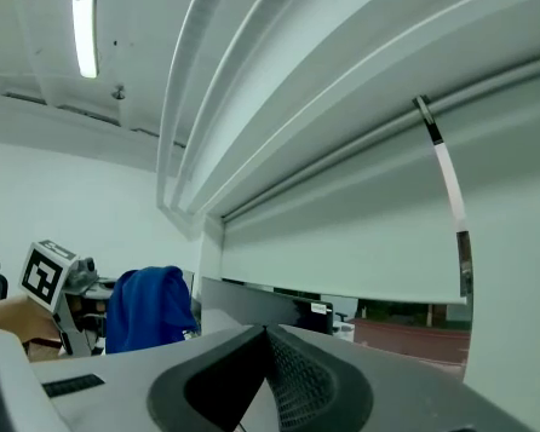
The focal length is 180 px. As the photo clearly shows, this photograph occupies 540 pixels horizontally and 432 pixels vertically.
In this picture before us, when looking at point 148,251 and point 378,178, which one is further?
point 148,251

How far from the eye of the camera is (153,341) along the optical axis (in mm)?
167

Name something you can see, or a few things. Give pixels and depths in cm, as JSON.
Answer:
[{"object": "cloth", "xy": [149, 309], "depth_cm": 18.8}]

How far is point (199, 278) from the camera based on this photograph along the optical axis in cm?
163.2

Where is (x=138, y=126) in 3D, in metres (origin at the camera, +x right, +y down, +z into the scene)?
(-1.998, -1.436, 2.357)

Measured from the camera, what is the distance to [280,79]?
0.73 meters

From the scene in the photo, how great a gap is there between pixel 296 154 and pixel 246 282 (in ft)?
3.03

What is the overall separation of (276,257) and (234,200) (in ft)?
2.15

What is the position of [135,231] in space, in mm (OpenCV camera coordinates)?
(-1752, 170, 2051)

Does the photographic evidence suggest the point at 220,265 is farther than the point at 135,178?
No

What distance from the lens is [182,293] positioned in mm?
239

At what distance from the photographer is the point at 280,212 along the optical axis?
1104mm

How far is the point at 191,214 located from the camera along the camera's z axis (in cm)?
254.5

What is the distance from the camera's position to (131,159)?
226.5 cm

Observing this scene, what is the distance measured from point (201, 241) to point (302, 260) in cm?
124.6

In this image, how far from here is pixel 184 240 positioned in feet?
7.87

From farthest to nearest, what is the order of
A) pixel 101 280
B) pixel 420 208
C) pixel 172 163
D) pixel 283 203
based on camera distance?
pixel 172 163 > pixel 283 203 > pixel 420 208 > pixel 101 280

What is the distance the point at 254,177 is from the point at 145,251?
1.91 m
